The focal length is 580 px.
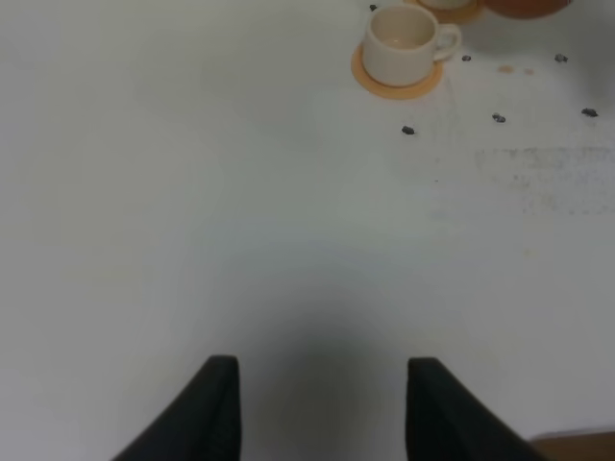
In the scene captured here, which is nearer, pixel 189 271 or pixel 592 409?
pixel 592 409

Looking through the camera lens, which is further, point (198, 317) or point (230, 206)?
point (230, 206)

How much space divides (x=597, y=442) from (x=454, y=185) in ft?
0.614

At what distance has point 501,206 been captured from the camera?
414 mm

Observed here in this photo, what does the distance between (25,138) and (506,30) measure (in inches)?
16.02

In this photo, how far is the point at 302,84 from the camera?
474 mm

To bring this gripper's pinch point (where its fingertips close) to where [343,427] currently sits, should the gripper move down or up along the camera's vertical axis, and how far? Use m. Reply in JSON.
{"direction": "down", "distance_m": 0.079}

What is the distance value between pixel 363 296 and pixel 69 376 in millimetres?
181

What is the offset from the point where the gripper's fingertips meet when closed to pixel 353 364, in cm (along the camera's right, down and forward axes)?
(2.1, 4.8, 22.5)

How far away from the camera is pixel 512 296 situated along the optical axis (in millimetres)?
376

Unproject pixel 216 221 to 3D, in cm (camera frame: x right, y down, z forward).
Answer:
(-6.6, -0.9, 40.1)

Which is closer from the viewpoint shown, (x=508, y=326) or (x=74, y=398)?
(x=74, y=398)

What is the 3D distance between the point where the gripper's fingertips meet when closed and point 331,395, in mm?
224

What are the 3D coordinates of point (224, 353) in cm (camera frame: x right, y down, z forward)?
(-5.3, 7.2, 34.9)

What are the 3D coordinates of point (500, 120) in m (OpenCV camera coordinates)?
(0.146, -0.089, 0.459)

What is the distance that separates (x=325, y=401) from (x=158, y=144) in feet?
0.745

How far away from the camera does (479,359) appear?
352 mm

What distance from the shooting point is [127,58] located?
485 mm

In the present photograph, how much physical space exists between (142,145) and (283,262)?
0.478 ft

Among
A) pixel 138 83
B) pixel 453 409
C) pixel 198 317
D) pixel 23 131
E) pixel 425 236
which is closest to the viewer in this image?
pixel 453 409

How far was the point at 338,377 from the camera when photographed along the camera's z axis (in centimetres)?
34.4

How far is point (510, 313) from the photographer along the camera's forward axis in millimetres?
369

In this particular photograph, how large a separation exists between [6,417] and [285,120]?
0.895ft

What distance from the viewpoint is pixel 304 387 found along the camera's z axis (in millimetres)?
340

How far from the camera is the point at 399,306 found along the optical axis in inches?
14.56

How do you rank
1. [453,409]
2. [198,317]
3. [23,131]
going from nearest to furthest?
1. [453,409]
2. [198,317]
3. [23,131]

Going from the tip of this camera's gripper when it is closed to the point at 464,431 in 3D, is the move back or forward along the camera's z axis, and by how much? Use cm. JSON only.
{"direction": "back", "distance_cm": 3.4}
